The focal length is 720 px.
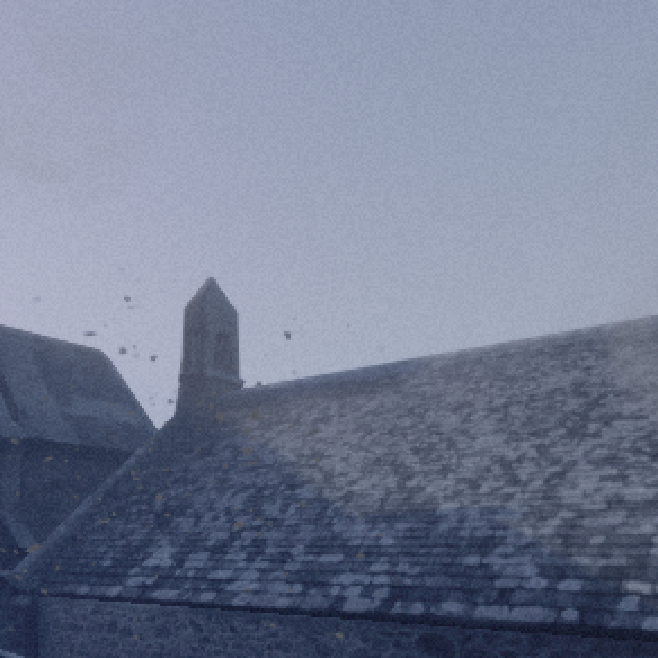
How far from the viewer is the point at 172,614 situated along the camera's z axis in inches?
576

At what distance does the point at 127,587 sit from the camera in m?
15.7

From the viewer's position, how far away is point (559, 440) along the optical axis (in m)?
14.2

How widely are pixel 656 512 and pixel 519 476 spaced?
2734mm

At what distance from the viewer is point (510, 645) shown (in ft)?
34.4

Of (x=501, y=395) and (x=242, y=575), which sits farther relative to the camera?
(x=501, y=395)

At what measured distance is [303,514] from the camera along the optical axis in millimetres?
15400

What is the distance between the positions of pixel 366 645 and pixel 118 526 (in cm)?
934

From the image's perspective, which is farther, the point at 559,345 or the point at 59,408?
the point at 59,408

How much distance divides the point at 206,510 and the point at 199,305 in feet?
29.8

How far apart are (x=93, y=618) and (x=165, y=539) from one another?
2.54 meters

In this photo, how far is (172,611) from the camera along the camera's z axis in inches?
577

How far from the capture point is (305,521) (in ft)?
49.6

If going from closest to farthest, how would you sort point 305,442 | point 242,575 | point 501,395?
point 242,575 → point 501,395 → point 305,442

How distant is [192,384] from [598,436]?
551 inches

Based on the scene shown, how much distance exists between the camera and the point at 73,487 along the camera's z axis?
22.5m

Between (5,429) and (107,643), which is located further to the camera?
(5,429)

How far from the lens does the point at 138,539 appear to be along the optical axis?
17488 millimetres

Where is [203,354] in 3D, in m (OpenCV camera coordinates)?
(-4.20, 1.05, 24.05)

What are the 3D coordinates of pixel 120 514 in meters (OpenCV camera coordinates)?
(-5.83, 5.25, 19.18)

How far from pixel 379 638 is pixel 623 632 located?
4026mm

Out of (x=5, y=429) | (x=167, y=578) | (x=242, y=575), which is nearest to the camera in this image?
(x=242, y=575)

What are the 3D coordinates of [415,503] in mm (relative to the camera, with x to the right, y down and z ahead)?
(1716, 3567, 14100)
